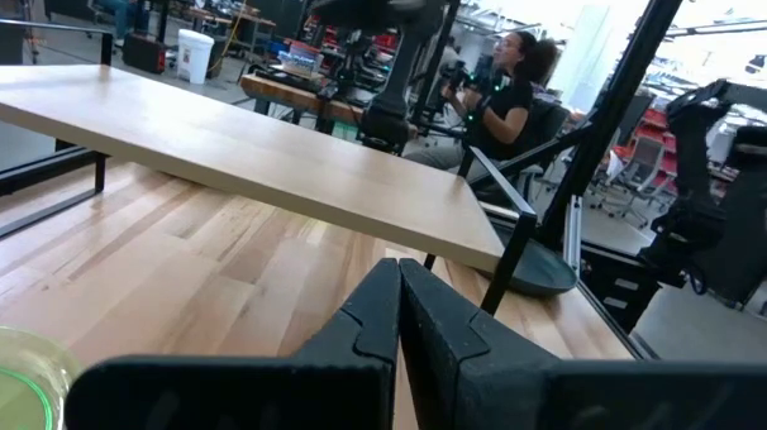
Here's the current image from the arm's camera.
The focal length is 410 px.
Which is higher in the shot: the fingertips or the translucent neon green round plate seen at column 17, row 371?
the fingertips
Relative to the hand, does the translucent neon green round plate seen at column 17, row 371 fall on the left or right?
left
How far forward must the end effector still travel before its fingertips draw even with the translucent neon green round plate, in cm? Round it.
11
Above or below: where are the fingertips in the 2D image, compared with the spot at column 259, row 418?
above
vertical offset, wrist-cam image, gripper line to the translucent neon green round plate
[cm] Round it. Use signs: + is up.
-13
